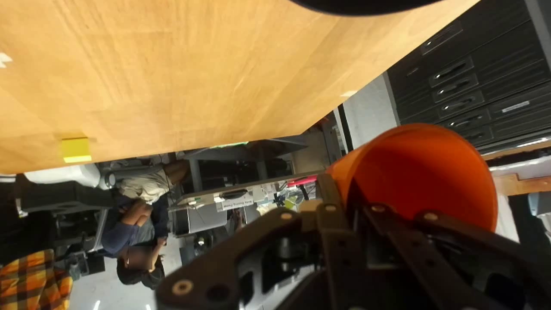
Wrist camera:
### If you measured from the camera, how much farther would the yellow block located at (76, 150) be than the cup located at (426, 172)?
0.28m.

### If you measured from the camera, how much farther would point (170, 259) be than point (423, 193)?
4.38m.

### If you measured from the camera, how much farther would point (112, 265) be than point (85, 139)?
3.95m.

